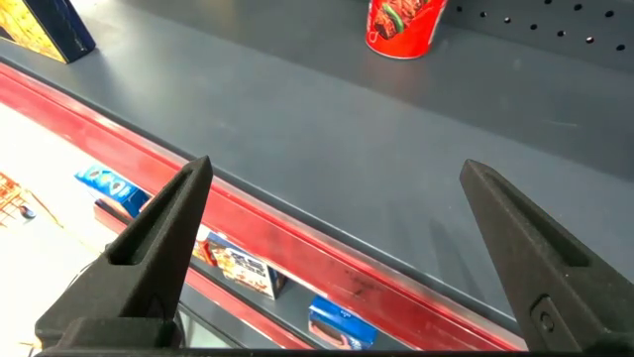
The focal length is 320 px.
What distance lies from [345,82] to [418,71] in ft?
0.253

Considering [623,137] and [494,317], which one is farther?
[623,137]

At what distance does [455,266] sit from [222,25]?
343 millimetres

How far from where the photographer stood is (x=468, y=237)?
0.669 ft

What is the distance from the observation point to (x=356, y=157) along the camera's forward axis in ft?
0.804

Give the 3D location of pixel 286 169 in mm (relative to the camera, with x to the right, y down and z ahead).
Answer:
(-21, -6, 236)

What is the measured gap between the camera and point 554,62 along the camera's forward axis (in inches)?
13.39

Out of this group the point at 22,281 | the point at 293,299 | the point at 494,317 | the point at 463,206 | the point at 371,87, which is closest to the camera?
the point at 494,317

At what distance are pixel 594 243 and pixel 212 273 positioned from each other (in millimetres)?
576

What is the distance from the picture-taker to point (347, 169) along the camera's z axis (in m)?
0.237

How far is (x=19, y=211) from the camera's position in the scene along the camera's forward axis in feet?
4.181

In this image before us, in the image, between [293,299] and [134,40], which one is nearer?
[134,40]

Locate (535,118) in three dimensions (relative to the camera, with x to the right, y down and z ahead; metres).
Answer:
(0.193, -0.052, 0.282)

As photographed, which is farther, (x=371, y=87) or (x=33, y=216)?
(x=33, y=216)

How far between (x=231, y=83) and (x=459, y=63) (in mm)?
231

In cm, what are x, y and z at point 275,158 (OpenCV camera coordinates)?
(-3.0, -1.5, 24.3)

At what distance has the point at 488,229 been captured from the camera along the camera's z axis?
10.8 centimetres

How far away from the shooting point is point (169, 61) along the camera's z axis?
31.8 cm

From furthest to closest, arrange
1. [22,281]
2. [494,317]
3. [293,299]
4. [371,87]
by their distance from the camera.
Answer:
[22,281] > [293,299] > [371,87] > [494,317]

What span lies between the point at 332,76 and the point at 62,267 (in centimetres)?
137.2

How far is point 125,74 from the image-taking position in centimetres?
30.4

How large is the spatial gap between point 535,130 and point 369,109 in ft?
0.461

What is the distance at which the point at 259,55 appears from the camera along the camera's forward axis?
332mm
